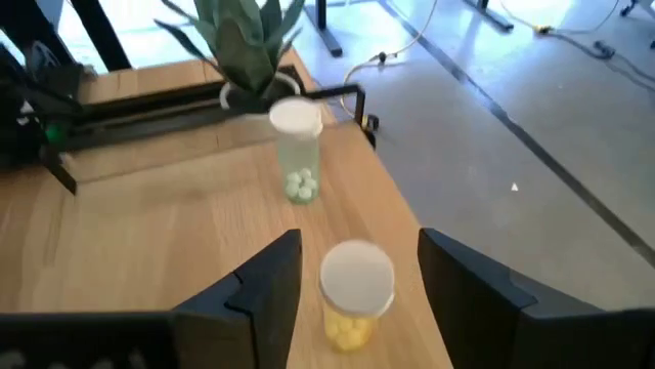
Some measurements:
1. If a tag for the gripper must sit beside it facing away from the potted plant, should it go on the gripper's right or left side?
A: left
B: right
B
2. When the potted plant and the white cap @ (355, 265) are slid together sideways, which edge of the white cap @ (355, 265) makes contact, left or right?
A: right
B: left
B
3. If you rotated this photo by 180 degrees, would the white cap @ (355, 265) be the lower of the two, compared with the potted plant?
A: no
B: yes
A
4. If this picture were rotated 90 degrees counterclockwise, which of the potted plant or the white cap @ (355, 265) would be further left?
A: the potted plant
B: the white cap
A
